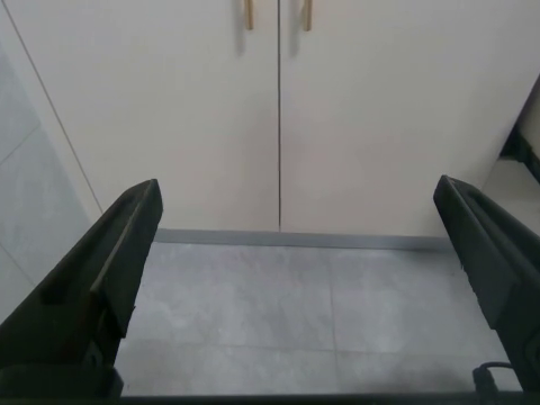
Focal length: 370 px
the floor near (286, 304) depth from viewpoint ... 839 mm
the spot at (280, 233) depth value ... 860 mm
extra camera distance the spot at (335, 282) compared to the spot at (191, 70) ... 297 mm
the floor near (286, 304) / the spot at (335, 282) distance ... 136 mm
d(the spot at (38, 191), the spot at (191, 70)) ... 366 mm
